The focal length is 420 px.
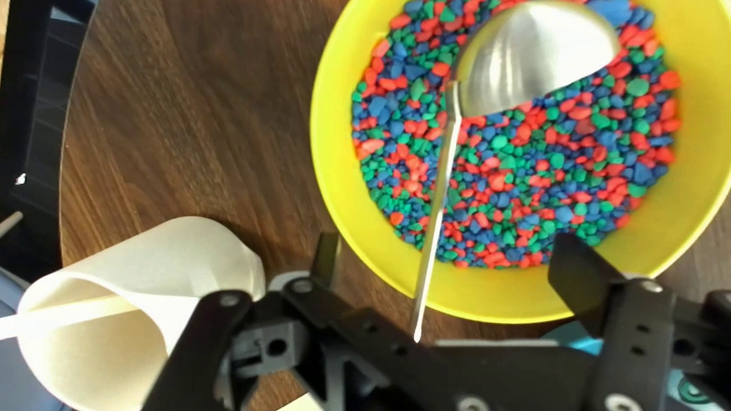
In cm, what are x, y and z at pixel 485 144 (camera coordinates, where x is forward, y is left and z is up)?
(21.5, -6.0, 3.2)

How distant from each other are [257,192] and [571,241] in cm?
19.5

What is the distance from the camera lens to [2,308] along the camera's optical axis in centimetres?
127.9

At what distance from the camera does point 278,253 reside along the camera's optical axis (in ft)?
0.94

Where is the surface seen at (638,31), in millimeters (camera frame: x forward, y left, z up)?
(179, -115, 75)

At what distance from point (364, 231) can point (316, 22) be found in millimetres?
128

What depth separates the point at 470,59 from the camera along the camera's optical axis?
15.9cm

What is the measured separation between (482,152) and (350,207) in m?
0.07

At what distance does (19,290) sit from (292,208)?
1463 mm

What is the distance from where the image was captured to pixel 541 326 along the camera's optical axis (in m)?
0.26

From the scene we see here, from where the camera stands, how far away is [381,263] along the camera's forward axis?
205 mm

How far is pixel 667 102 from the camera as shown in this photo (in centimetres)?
18.3

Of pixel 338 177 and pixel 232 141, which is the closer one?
pixel 338 177

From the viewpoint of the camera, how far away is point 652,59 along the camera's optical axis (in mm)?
183

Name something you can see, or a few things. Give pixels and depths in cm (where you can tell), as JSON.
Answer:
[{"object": "yellow bowl", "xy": [334, 149], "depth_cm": 20.3}, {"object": "cereal", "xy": [502, 188], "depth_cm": 21.5}, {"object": "thin handle", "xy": [437, 214]}]

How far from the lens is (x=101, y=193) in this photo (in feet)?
0.98

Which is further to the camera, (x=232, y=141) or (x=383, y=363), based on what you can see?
(x=232, y=141)

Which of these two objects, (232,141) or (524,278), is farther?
(232,141)
